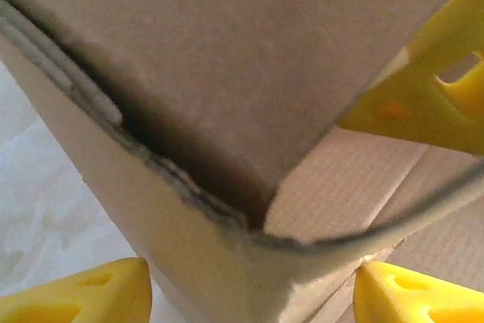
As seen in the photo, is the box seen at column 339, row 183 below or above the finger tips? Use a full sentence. The box seen at column 339, row 183 appears above the finger tips in the photo.
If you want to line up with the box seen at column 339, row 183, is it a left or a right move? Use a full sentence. The box seen at column 339, row 183 is positioned to the gripper's right.
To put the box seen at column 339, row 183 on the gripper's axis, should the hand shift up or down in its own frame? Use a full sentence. For pointing at the box seen at column 339, row 183, the required vertical shift in gripper coordinates is down.
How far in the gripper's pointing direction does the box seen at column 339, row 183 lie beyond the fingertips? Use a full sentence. In the gripper's forward direction, the gap from the tips to the box seen at column 339, row 183 measures 0.100 meters.
